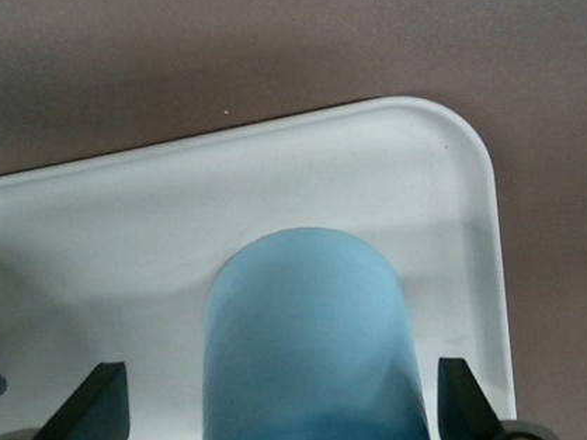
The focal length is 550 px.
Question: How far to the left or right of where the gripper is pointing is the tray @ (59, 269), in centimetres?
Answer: Measured sideways from the fingers, the position of the tray @ (59, 269) is 8.1 cm left.

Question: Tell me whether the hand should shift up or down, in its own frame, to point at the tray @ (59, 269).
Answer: In the tool frame, the vertical direction toward the tray @ (59, 269) is up.

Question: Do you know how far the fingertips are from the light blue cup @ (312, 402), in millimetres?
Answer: The distance separating the light blue cup @ (312, 402) from the fingertips is 39 mm.

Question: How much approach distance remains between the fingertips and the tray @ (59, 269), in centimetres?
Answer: Along the tool axis, the tray @ (59, 269) sits beyond the tool tip by 2.9 cm.

